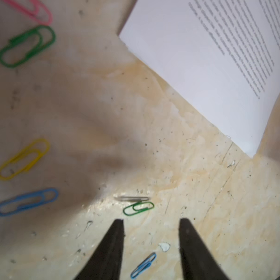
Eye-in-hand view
Along the gripper's forward direction, how far do the fingertips have left to the blue paperclip at (145,263)?

0.7in.

Along the gripper's forward direction, how far do the fingertips have left to the silver paperclip at (131,198)?
A: 1.1in
B: 0.6in

A: 1.1in

Test item: indicate whether the silver paperclip at (131,198) is located left or right of the gripper.
A: right
B: left

B: left

You're looking through the wrist camera. How would you move to aim straight at the blue paperclip at (145,263)?
A: 0.2in left; 2.9in up
B: 0.2in left; 2.9in down

B: 0.2in left; 2.9in down

